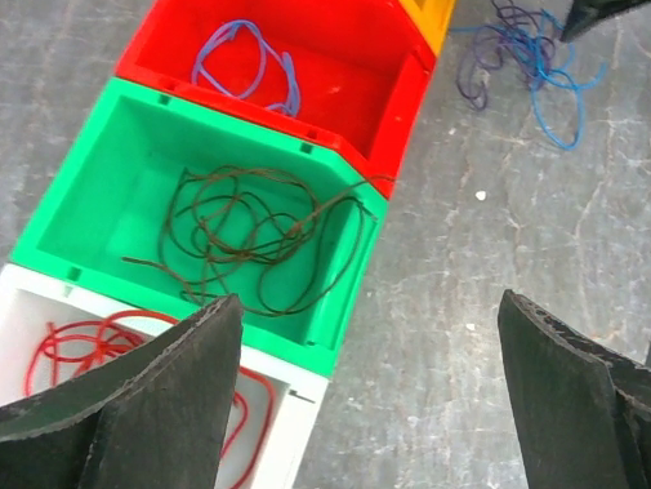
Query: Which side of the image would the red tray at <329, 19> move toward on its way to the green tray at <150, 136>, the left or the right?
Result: Left.
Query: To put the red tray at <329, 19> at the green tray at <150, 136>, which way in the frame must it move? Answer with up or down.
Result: Down.
